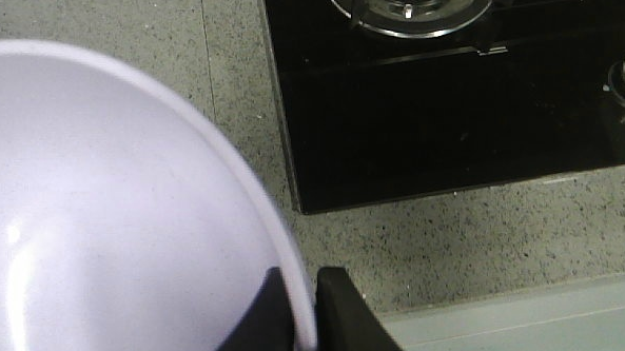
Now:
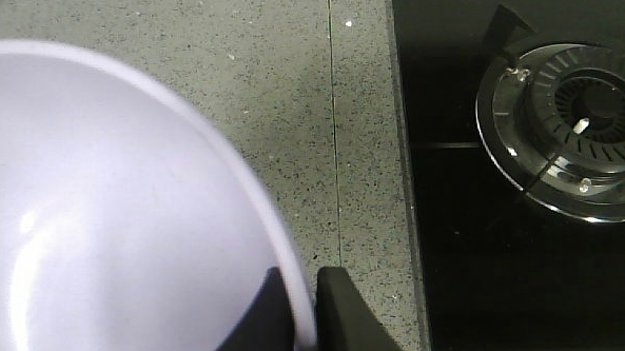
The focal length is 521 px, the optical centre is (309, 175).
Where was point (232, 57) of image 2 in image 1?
out of view
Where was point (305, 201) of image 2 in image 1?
[177, 55]
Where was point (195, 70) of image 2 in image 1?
out of view
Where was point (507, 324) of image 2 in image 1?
[349, 119]
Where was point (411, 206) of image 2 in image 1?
[269, 47]
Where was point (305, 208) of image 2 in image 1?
[177, 59]
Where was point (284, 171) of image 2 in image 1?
[157, 34]
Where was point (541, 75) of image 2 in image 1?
out of view
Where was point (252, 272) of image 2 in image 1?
moved
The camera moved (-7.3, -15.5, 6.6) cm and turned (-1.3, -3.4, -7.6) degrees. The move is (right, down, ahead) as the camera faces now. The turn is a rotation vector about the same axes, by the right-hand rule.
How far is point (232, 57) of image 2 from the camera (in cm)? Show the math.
Match in image 1: out of view, so can't triangulate
Estimated depth: about 47.7 cm
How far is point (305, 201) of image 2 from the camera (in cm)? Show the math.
Match in image 1: (177, 55)
Lens distortion: small
With the camera's turn undone = (177, 55) rotated by (1.3, 3.4, 7.6) degrees = (226, 30)
Disparity in y = 30 - 201 = -171 px
Pixels from centre = 30 - 175 = -145 px
Depth = (focal length * move down - pixels from centre * move ahead) / disparity = (521 * (-15.5) - (-145) * 6.6) / (-171) = (-8075.5 - (-957)) / (-171) = -7118.5 / (-171) = 41.6 cm
